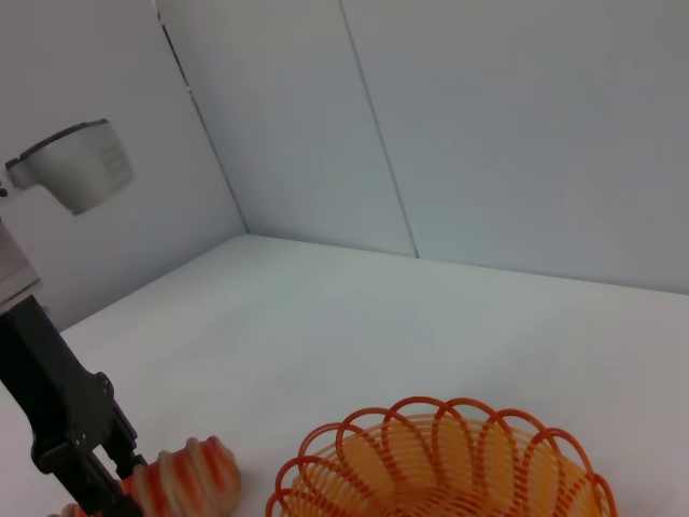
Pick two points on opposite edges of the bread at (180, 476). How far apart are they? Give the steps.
Physical size ≈ 6.9 cm
Edge pixels: (131, 476), (240, 476)
Size in pixels = 240 - 131 = 109 px
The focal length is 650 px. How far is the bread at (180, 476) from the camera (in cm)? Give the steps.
Depth = focal length * physical size / size in pixels = 650 * 6.9 / 109 = 41.1 cm
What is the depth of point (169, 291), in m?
0.891
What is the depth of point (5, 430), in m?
0.655
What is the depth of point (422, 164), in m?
0.629
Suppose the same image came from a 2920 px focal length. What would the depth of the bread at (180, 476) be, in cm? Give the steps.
Depth = focal length * physical size / size in pixels = 2920 * 6.9 / 109 = 184.8 cm
